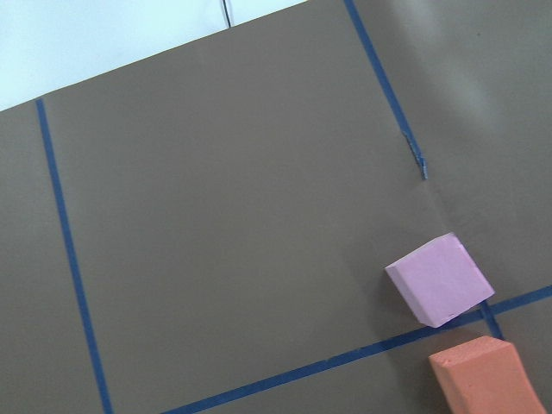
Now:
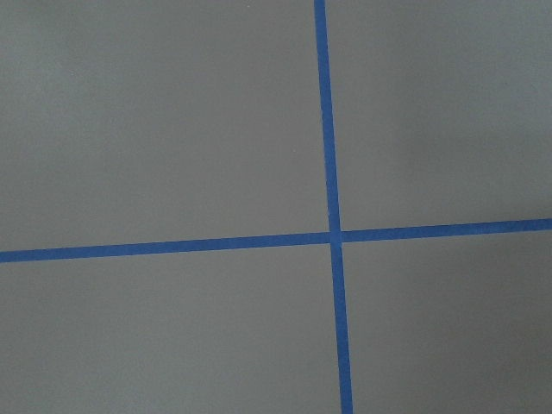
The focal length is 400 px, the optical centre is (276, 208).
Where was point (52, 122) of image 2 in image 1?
out of view
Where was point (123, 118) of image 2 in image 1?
out of view
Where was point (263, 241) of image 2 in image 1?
out of view
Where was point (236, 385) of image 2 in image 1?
out of view
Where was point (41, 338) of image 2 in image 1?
out of view
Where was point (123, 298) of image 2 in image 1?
out of view
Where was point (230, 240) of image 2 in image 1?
out of view
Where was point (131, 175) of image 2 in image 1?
out of view
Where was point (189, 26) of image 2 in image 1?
[12, 299]
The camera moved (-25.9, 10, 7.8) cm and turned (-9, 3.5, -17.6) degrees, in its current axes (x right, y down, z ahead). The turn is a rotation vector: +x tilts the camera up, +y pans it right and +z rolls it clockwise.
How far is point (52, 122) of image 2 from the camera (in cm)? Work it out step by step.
In image 1: out of view, so can't triangulate
Estimated depth ≈ 36.6 cm
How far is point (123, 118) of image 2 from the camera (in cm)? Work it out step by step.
In image 1: out of view, so can't triangulate
Estimated depth ≈ 36.4 cm
